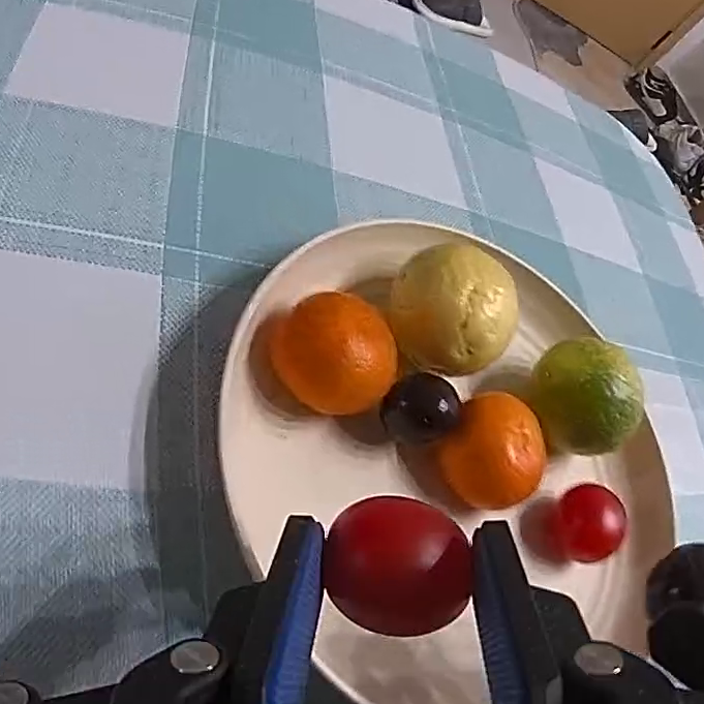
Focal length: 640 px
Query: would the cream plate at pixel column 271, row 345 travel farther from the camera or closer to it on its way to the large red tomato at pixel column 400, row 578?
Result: closer
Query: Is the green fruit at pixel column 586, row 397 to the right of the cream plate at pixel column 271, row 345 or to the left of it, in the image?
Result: right
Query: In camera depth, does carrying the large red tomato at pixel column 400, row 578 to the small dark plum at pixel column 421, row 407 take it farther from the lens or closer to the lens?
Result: farther
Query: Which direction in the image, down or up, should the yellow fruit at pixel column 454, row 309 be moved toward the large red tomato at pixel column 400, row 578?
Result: down
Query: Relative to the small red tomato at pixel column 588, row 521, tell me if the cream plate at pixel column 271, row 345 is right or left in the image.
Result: left
